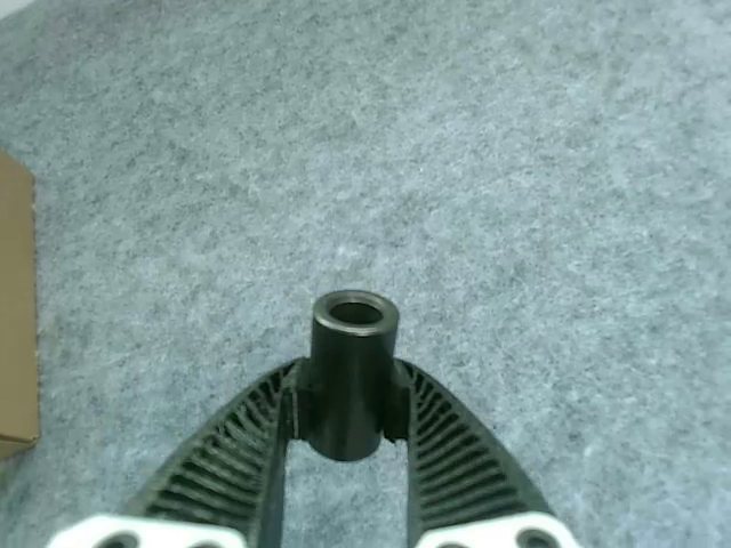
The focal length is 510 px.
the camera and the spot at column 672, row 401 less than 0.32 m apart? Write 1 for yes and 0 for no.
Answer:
1
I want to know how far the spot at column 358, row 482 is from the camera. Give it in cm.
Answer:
The spot at column 358, row 482 sits about 16.2 cm away.
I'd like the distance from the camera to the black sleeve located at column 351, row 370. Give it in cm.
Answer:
Close to 10.5 cm.
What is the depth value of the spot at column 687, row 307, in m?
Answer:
It's about 0.161 m away.
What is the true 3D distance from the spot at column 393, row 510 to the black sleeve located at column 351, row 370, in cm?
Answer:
It comes to 7.4 cm.
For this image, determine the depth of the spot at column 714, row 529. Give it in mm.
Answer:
134 mm or so.
